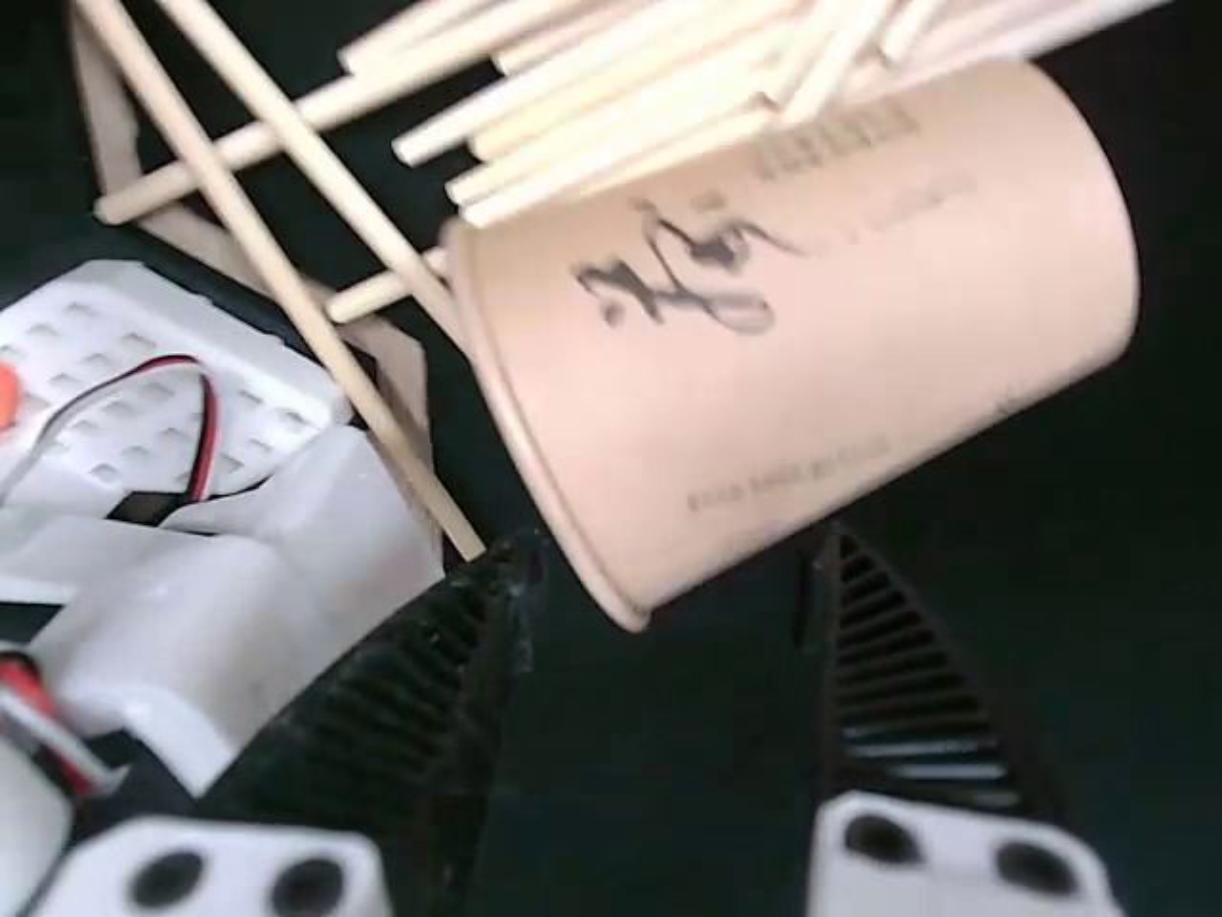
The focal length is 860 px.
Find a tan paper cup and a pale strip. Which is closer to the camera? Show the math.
Tan paper cup: at (718, 344), depth ≈ 11.6 cm
Pale strip: at (319, 333), depth ≈ 16.6 cm
Depths: 11.6 < 16.6
Answer: tan paper cup
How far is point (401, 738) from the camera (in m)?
0.095
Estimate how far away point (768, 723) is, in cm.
22.9
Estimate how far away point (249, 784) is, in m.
0.086
